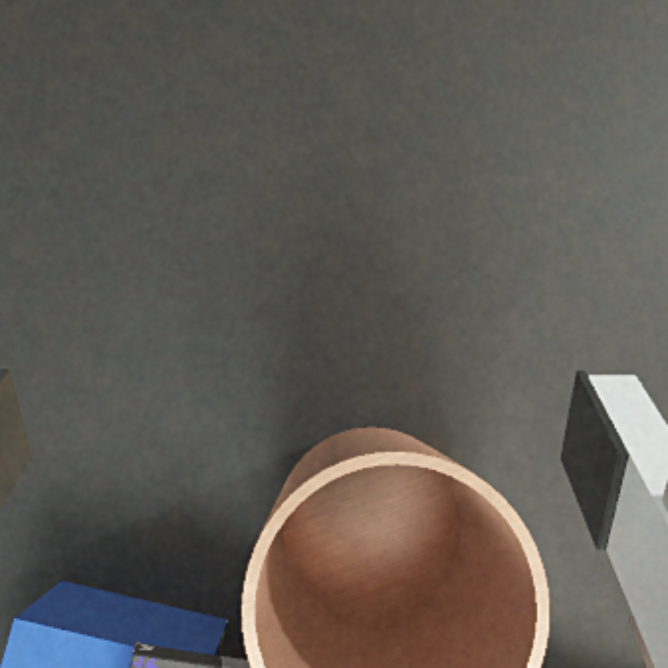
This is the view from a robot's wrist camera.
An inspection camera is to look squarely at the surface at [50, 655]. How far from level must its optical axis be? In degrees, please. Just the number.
90
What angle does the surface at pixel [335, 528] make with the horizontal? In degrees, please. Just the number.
0
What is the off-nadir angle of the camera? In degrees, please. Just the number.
3
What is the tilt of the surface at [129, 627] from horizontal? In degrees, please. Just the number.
90
